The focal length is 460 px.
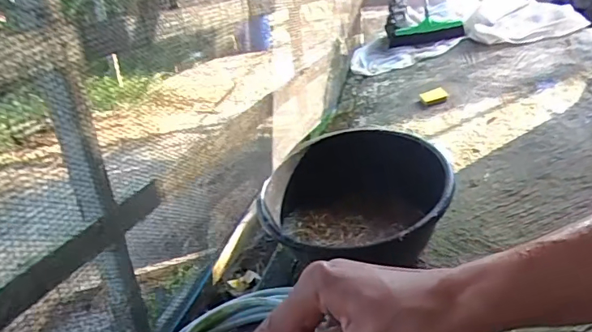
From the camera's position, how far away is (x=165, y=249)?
1.857 m

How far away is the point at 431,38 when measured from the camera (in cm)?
254.5

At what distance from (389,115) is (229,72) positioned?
726mm

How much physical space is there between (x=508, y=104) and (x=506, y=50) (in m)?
0.602

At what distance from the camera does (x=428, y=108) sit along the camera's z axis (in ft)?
6.602

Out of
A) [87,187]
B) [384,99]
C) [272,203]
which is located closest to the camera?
[87,187]

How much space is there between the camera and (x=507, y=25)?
2.532m

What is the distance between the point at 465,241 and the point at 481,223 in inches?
3.57

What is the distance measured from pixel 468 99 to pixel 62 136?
1.646 m

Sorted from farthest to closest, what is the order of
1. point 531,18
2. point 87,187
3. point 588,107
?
point 531,18, point 588,107, point 87,187

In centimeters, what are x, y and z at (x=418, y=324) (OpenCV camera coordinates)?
(6.4, 8.3, 24.3)

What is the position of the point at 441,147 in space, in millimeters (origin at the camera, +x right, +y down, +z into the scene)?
(546, -68, 1742)

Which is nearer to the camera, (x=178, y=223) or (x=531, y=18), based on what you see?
(x=178, y=223)

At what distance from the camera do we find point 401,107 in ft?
6.797

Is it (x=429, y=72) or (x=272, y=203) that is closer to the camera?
(x=272, y=203)

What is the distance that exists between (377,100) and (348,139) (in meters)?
0.733

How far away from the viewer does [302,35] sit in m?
1.420

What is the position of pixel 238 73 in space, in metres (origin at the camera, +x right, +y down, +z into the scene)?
(-0.241, -0.391, 1.959)

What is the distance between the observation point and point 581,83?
1889 millimetres

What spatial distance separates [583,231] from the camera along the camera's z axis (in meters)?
0.251

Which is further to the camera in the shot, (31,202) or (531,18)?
(531,18)

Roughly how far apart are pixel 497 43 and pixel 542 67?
1.418 feet

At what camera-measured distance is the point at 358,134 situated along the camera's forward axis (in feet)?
4.885
